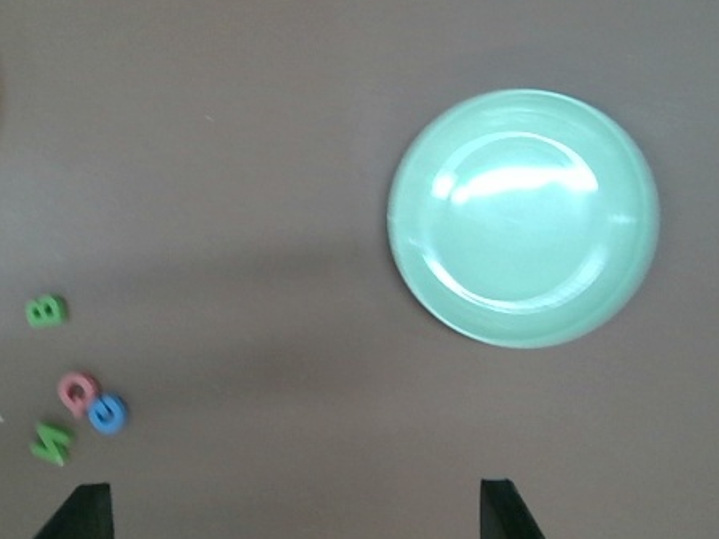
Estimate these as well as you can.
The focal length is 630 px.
[INFO] the pale green plate at (524,212) lateral displacement from the gripper axis (inches): right: 6.4
[INFO] vertical fingertip jog to the pale green plate at (524,212) in wrist frame (inches): up: 2.4
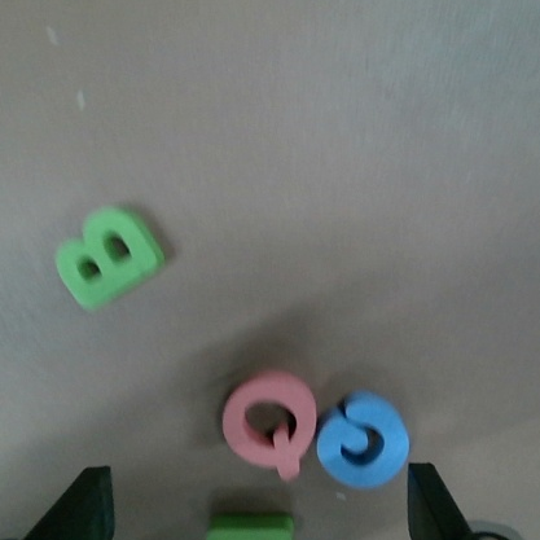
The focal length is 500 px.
[INFO] the green letter at (118,253) lateral displacement from the gripper axis (inches): left: 1.8
[INFO] vertical fingertip jog to the green letter at (118,253) in wrist frame (inches): up: 2.8
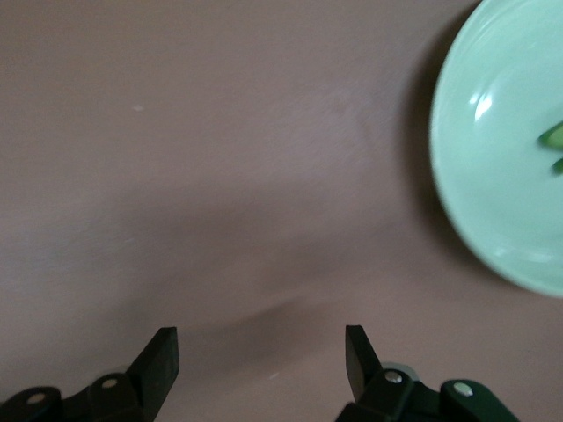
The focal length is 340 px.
[INFO] the pale green plate at (499,91) lateral displacement from the gripper axis (inches): right: 5.6
[INFO] vertical fingertip jog to the pale green plate at (499,91) in wrist frame (inches): up: 5.0
